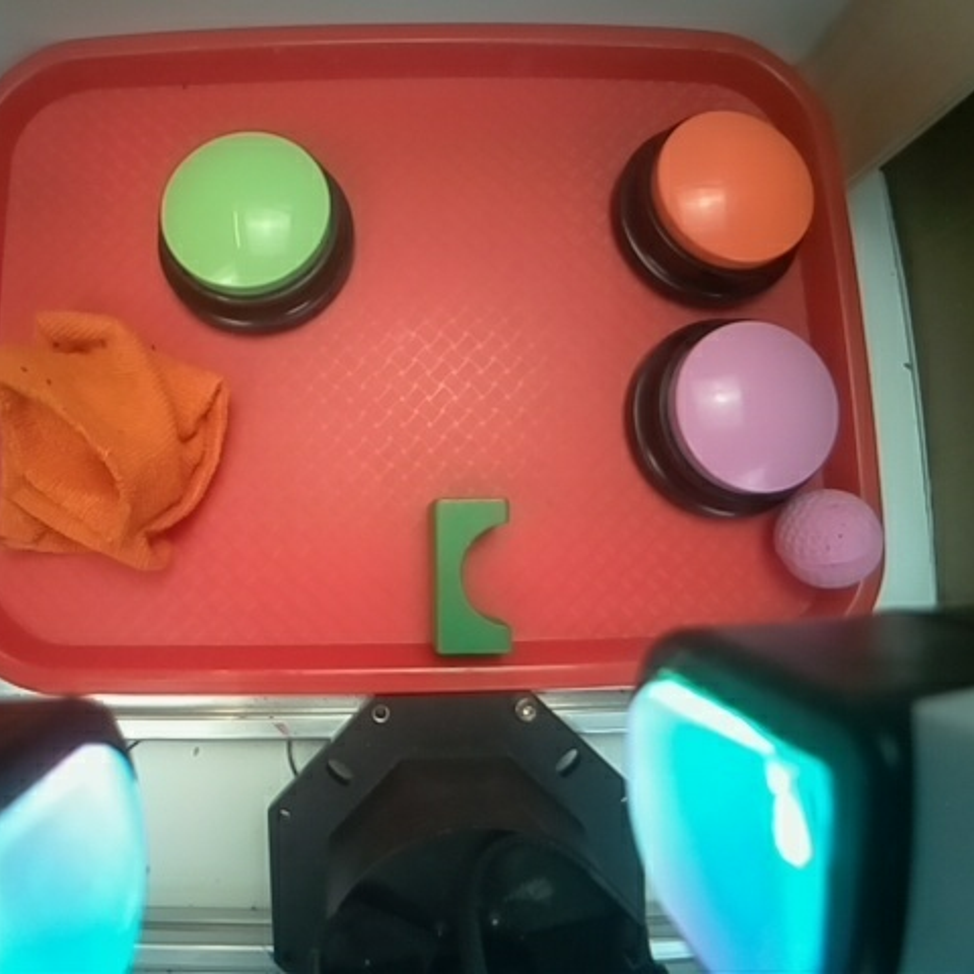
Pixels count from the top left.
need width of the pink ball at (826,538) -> approximately 1.6 in
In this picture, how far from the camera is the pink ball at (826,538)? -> approximately 10.4 in
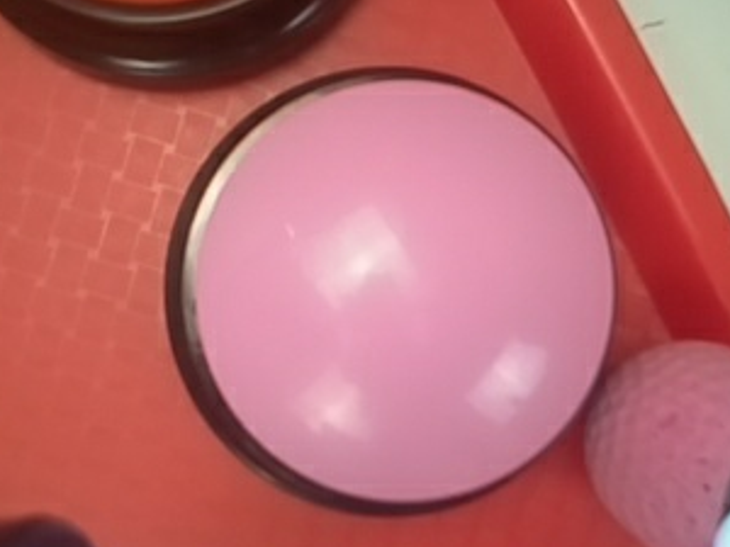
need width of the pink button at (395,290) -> approximately 2.9 in
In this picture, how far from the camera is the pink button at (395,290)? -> approximately 5.1 in
